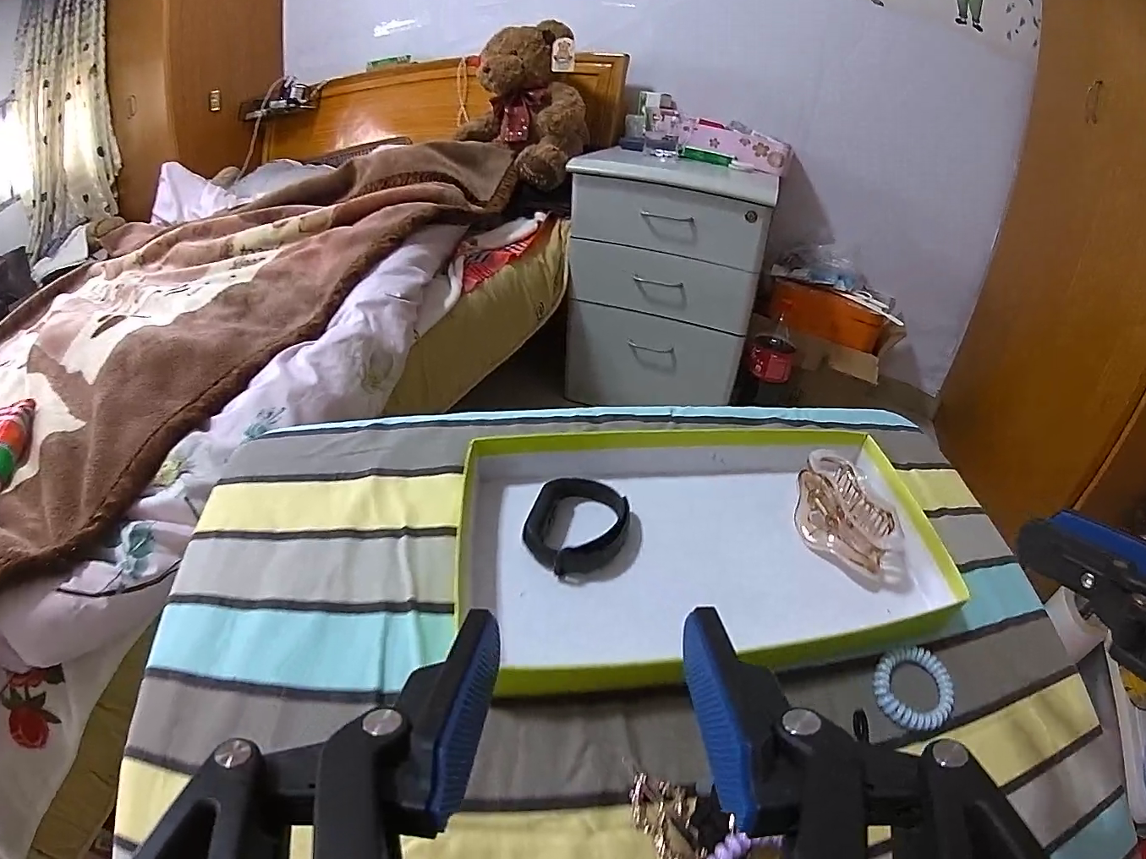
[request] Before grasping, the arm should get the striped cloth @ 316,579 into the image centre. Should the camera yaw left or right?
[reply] left
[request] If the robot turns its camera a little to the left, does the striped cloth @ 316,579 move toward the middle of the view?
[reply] yes
